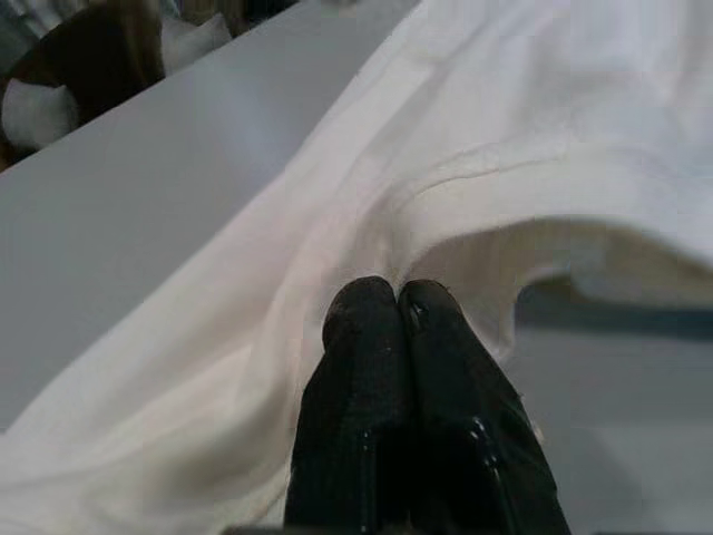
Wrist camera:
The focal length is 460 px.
viewer distance to the spot at pixel (613, 445): 0.099m
viewer distance to the spot at pixel (500, 203): 0.090m
viewer distance to the spot at pixel (663, 488): 0.091m
viewer distance to the spot at pixel (442, 344): 0.070m
